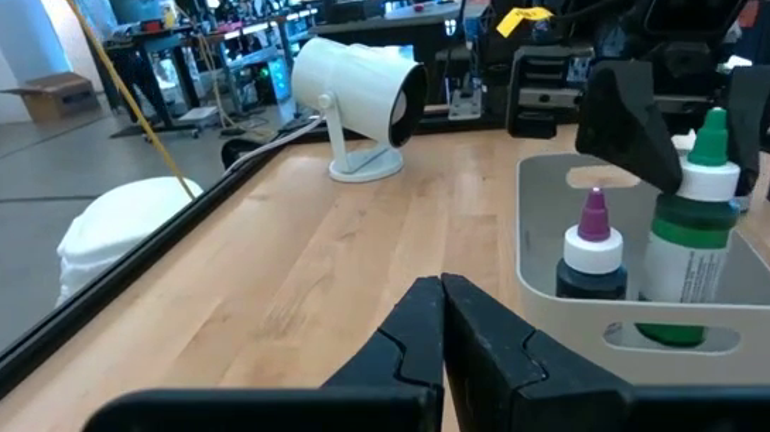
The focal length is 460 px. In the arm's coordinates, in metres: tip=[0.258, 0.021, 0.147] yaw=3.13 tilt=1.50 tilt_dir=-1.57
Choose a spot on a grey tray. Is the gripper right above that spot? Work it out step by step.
Grey tray: pixel (673, 366)
Going straight down, the gripper lands: below the image
Offset right in the image ≈ 0.120 m
Offset up in the image ≈ 0.089 m
Image right, in the arm's axes = (cos(yaw), sin(yaw)) = (cos(3.13), sin(3.13)) = (-1.000, 0.012)
Image up, in the arm's axes = (-sin(yaw), cos(yaw)) = (-0.012, -1.000)
Move = offset right × image right + offset up × image up = 0.120 × (-1.000, 0.012) + 0.089 × (-0.012, -1.000) = (-0.121, -0.088) m
New position = tip + move = (0.258, 0.021) + (-0.121, -0.088) = (0.137, -0.067) m
Distance to move = √((-0.121)² + (-0.088)²) = 0.150 m
Lined up (within 0.02 m)? 0.150 ≥ 0.02, so no
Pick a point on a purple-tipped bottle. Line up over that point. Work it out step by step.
Purple-tipped bottle: pixel (594, 247)
Going straight down, the gripper lands: below the image
Offset right in the image ≈ 0.085 m
Offset up in the image ≈ 0.113 m
Image right, in the arm's axes = (cos(yaw), sin(yaw)) = (cos(3.13), sin(3.13)) = (-1.000, 0.012)
Image up, in the arm's axes = (-sin(yaw), cos(yaw)) = (-0.012, -1.000)
Move = offset right × image right + offset up × image up = 0.085 × (-1.000, 0.012) + 0.113 × (-0.012, -1.000) = (-0.086, -0.112) m
New position = tip + move = (0.258, 0.021) + (-0.086, -0.112) = (0.172, -0.091) m
Distance to move = √((-0.086)² + (-0.112)²) = 0.141 m
Already lined up (within 0.02 m)? 0.141 ≥ 0.02, so no
